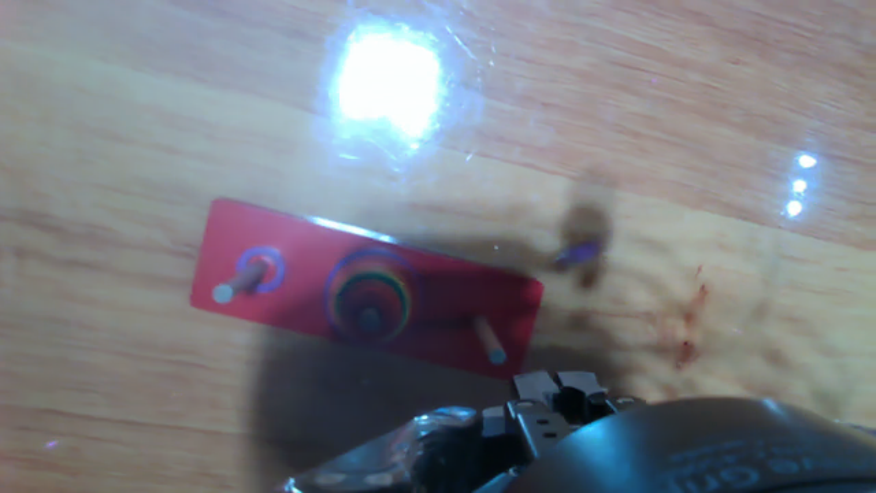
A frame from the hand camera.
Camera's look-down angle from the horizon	81 degrees
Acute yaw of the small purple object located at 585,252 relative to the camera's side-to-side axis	14 degrees
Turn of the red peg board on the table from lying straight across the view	15 degrees
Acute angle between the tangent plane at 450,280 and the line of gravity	89 degrees
